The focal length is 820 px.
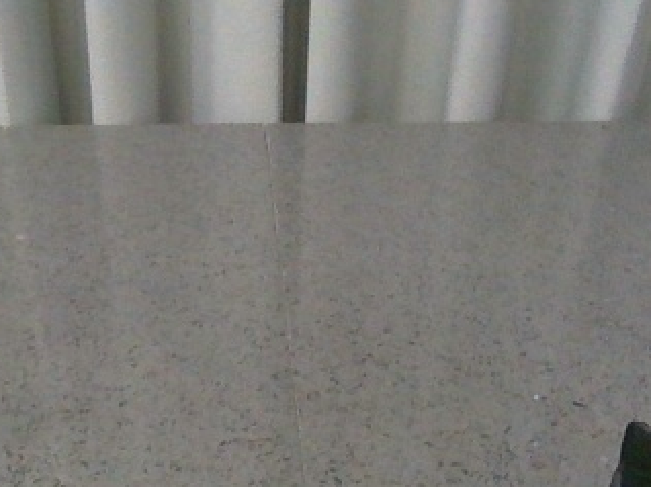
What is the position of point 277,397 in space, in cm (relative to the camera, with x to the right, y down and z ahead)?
(-2.1, 6.8, 35.6)

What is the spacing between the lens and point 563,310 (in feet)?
1.44

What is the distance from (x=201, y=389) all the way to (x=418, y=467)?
98 mm

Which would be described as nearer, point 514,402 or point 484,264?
point 514,402

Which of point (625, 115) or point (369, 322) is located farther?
point (625, 115)

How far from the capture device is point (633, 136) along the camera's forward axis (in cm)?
66.7

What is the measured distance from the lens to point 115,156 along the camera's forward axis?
0.58 meters

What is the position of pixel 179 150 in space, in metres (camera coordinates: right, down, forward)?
(-0.108, -0.069, 0.596)

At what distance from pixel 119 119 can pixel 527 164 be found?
318 millimetres

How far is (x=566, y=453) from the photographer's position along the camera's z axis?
34.2 cm

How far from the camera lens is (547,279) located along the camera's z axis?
465 millimetres

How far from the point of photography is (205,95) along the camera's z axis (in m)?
0.68

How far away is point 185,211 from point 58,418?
20.4 centimetres

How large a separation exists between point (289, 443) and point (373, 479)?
0.04m

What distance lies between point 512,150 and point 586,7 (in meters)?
0.15

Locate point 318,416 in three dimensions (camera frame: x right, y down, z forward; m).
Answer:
(-0.004, 0.073, 0.347)

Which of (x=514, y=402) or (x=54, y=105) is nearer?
(x=514, y=402)

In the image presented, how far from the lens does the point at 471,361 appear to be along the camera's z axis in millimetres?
392

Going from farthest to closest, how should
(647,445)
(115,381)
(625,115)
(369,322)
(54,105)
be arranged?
(625,115), (54,105), (369,322), (115,381), (647,445)

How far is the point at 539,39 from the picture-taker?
705 mm

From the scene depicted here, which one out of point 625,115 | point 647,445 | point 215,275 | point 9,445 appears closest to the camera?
point 647,445

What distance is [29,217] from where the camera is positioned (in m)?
0.49

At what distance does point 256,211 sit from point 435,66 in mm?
256
